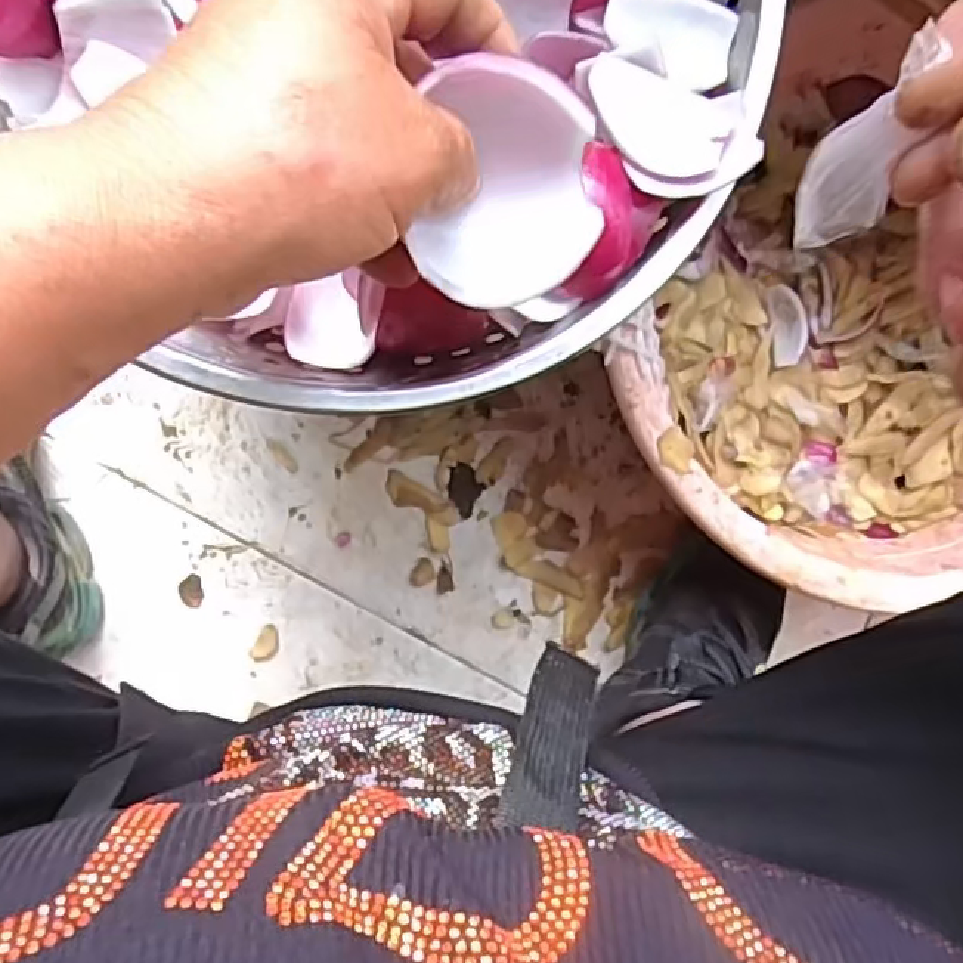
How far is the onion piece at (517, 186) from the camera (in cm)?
24.8
